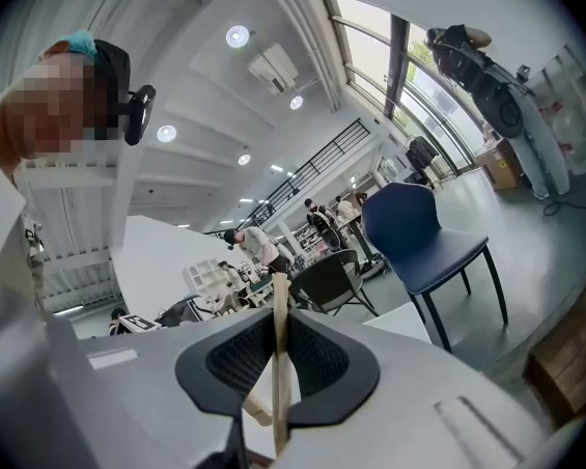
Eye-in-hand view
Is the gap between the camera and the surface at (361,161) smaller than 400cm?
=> nope
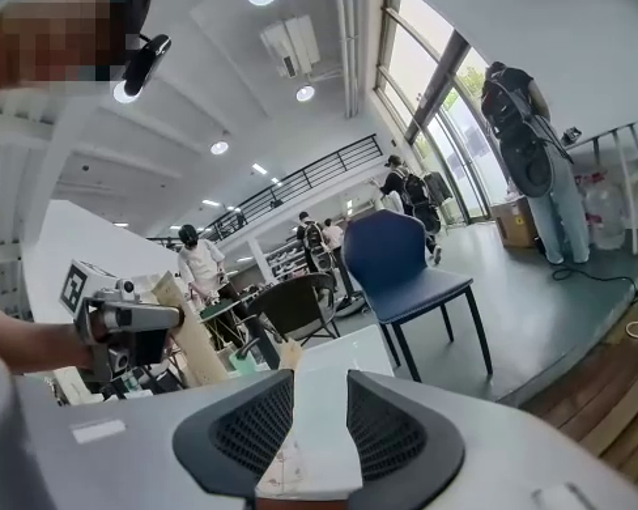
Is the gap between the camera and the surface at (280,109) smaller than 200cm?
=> nope
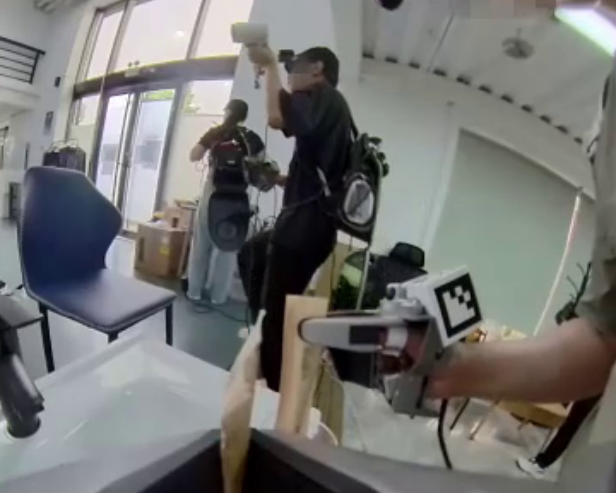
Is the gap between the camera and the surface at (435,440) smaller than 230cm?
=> yep
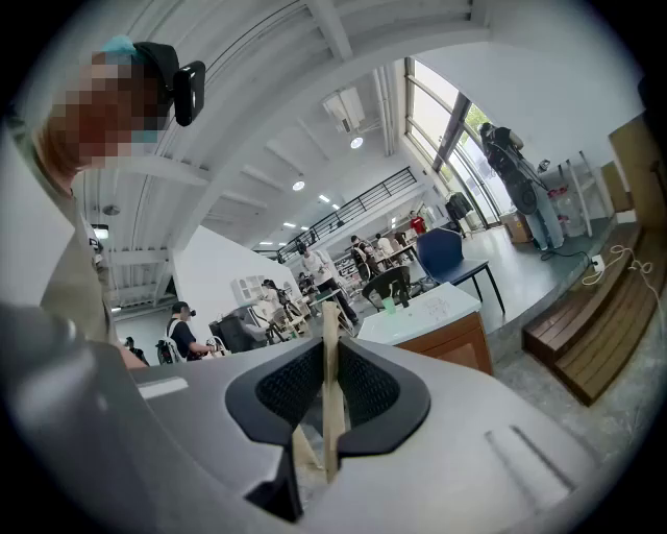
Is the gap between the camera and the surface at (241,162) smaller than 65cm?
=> nope
